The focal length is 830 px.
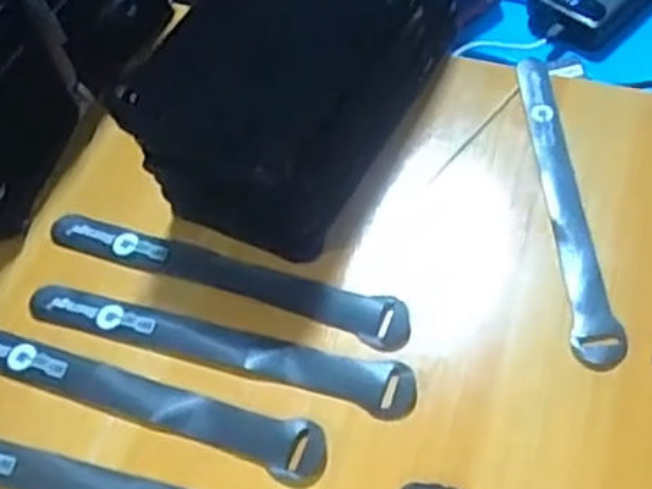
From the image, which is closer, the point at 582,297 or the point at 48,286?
the point at 582,297

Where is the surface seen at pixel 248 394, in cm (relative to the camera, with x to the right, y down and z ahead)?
(-3.5, 7.1, 41.6)

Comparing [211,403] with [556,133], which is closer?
[211,403]

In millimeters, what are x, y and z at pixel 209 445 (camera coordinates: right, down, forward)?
(-51, 92, 408)

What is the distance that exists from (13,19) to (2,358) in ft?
0.587

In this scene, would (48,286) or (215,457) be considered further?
(48,286)

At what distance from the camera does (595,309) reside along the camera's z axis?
407mm

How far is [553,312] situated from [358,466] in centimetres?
12.0

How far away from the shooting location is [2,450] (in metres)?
0.424

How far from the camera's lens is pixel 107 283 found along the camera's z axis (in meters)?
0.465

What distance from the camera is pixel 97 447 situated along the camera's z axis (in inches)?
16.49

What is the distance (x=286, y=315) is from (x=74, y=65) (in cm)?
20.4

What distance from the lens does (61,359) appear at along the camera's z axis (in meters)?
0.446

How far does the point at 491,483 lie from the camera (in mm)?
370

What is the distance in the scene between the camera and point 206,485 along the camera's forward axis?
1.307 ft

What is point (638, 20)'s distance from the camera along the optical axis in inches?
25.35

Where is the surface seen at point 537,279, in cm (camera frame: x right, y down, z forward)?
(11.0, 1.8, 42.4)

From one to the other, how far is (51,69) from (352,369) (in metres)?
0.250

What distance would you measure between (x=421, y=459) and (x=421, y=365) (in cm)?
4.7

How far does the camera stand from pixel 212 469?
15.79 inches

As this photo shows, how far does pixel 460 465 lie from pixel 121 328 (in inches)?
7.31
